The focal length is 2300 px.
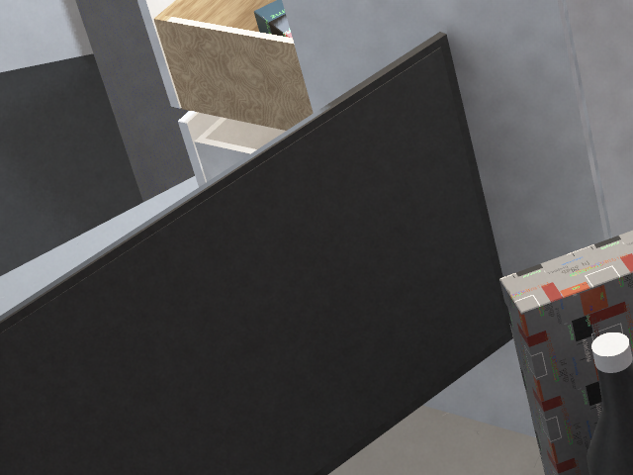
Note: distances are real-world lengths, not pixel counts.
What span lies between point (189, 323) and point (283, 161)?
0.152 meters

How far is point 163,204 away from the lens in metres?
2.708

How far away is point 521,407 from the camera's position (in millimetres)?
2204

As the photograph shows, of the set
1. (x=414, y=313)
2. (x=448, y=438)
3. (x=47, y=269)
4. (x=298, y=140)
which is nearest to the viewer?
(x=298, y=140)

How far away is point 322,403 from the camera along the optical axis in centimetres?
200.5

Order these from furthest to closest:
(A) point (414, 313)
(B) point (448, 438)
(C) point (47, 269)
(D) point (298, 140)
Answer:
1. (C) point (47, 269)
2. (B) point (448, 438)
3. (A) point (414, 313)
4. (D) point (298, 140)

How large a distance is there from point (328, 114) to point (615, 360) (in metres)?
0.311

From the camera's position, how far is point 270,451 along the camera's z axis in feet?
6.509

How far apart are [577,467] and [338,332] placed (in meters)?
0.234

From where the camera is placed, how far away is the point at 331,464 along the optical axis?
203.8 cm

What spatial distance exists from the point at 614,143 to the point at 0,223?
2412mm

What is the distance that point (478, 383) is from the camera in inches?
87.50

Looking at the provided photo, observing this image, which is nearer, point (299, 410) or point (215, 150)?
point (299, 410)

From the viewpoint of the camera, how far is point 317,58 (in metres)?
2.078

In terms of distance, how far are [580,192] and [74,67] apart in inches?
109.25

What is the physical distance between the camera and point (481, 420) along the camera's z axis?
7.397 ft

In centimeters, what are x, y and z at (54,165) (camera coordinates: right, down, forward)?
(-49.4, -13.5, 435.0)

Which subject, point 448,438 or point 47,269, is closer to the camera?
point 448,438

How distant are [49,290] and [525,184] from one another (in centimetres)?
46.2

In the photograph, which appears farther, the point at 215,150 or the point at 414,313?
the point at 215,150

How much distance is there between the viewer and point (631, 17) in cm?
194.9

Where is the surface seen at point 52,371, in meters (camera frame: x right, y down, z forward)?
(-0.206, 0.105, 1.804)

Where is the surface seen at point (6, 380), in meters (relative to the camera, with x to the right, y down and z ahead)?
(-0.239, 0.110, 1.778)
